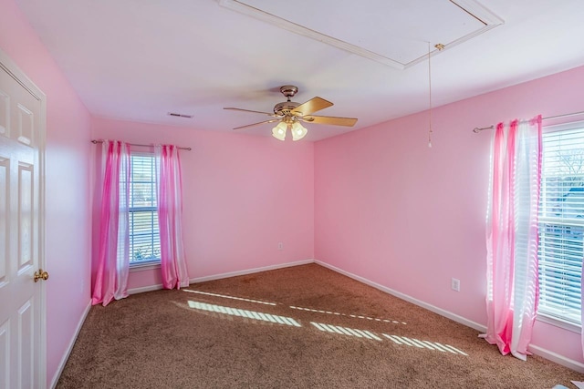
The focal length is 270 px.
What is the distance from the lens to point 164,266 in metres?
3.80

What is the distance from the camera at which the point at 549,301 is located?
232 cm

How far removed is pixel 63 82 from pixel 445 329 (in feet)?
13.7

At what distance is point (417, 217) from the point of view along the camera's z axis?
3.38 metres

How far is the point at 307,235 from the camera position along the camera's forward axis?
5.22m

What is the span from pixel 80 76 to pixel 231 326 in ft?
8.84

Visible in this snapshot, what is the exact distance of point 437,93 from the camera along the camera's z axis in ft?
8.84

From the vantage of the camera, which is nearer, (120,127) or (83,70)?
(83,70)

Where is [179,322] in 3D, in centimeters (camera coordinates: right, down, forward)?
(-121, 137, 292)

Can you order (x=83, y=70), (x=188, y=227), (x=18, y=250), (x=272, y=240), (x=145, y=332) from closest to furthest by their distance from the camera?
(x=18, y=250) < (x=83, y=70) < (x=145, y=332) < (x=188, y=227) < (x=272, y=240)

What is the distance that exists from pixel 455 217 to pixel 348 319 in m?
1.63

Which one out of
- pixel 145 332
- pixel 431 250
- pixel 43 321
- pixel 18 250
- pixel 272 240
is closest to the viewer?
pixel 18 250

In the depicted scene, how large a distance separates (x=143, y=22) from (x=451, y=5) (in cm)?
171

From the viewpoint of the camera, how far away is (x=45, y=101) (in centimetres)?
179

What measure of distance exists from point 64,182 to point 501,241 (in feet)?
12.6

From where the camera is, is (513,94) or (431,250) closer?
(513,94)

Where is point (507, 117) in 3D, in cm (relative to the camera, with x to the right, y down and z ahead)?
(200, -71, 253)

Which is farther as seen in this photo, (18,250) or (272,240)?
(272,240)

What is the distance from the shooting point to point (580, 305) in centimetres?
213

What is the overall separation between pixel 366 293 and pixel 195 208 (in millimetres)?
2773

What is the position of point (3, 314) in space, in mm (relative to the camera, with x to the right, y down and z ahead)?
(-1332, 556, 1256)

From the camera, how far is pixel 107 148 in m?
3.47

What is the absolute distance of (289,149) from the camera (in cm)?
497
